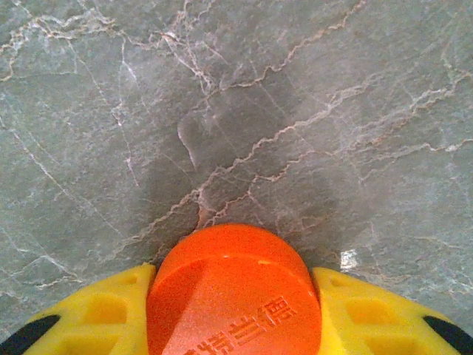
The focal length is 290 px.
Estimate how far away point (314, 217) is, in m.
0.090
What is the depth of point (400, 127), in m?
0.083
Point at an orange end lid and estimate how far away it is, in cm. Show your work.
Position in the image: (232, 291)
Endpoints: (151, 289), (314, 289)
Apparent size = 314 - 151 = 163 px
True size: about 4.2 cm
Distance from the camera = focal length * true size / apparent size = 290 * 4.2 / 163 = 7.5 cm
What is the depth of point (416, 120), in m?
0.082
